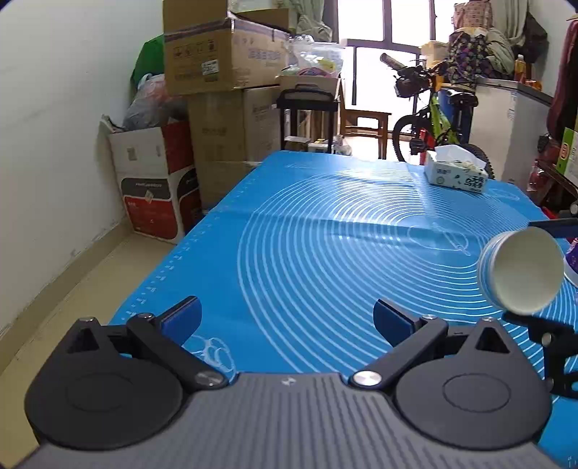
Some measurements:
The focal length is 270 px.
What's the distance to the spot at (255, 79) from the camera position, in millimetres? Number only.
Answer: 775
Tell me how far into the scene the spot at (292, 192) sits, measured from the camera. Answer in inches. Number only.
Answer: 18.1
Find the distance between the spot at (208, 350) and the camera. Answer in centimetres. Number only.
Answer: 20.4
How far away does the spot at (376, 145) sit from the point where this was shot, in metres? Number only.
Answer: 2.177
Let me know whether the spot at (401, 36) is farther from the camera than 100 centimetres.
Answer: yes
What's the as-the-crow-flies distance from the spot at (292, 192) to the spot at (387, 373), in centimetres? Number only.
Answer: 41.5
